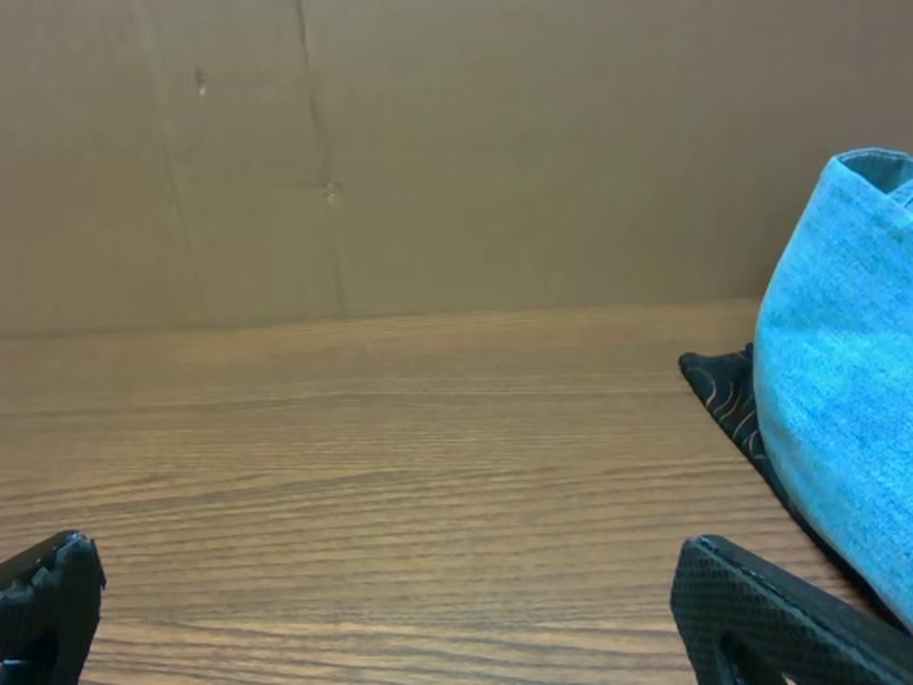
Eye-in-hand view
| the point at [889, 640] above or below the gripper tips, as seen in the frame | below |
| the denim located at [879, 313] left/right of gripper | right |
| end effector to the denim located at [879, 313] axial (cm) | 25.1 |
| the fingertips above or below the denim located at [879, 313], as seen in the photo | below |
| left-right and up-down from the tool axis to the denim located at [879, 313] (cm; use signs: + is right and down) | 27.7, 5.8 |
